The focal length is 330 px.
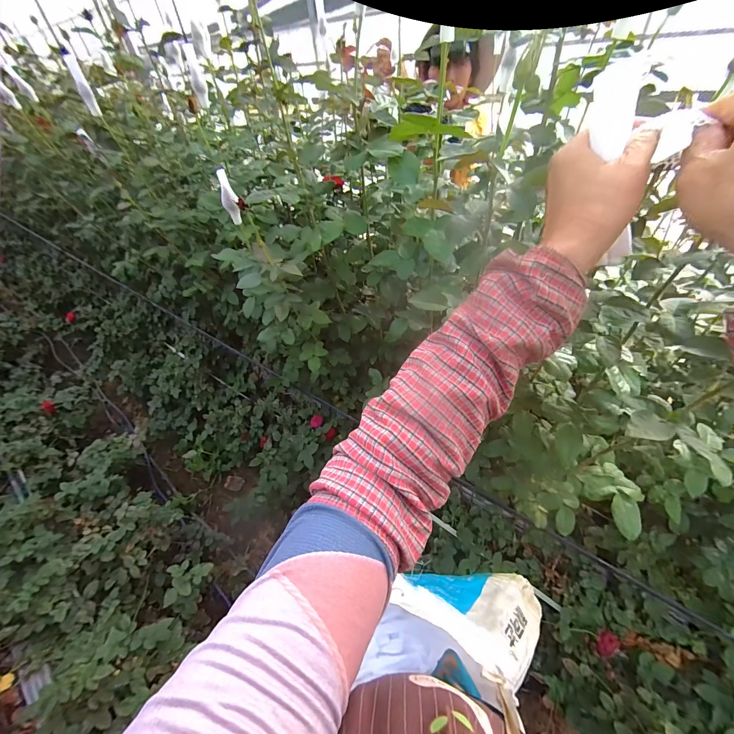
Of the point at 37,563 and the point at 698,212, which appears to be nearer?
the point at 698,212

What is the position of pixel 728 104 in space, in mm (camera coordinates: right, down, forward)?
(255, -185, 231)

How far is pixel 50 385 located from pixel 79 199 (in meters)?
1.512

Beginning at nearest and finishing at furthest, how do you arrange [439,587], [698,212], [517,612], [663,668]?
[698,212]
[517,612]
[439,587]
[663,668]

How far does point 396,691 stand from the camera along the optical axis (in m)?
0.264

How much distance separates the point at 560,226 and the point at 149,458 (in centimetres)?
226.5

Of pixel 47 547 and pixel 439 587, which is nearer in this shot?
pixel 439 587

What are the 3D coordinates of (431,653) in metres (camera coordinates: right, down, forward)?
(0.099, 0.441, 0.503)

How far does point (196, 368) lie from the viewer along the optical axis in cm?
160.6

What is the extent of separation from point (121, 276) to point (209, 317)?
0.799m

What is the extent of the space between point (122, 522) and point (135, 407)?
1.325 meters

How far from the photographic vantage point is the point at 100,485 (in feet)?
4.223

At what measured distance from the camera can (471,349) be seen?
273 mm

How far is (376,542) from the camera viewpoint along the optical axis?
229mm

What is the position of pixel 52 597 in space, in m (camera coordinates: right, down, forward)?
(-0.955, 0.697, 0.990)

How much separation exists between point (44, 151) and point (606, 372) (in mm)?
1817

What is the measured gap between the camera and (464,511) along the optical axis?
1.139m

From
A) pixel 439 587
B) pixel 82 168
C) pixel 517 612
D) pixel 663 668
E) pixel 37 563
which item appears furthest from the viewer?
pixel 82 168

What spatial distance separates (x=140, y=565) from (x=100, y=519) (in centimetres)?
26.5

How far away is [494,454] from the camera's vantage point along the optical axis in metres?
0.644

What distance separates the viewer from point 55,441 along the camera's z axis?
65.00 inches

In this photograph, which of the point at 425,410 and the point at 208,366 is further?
the point at 208,366

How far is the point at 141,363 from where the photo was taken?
202.6 centimetres
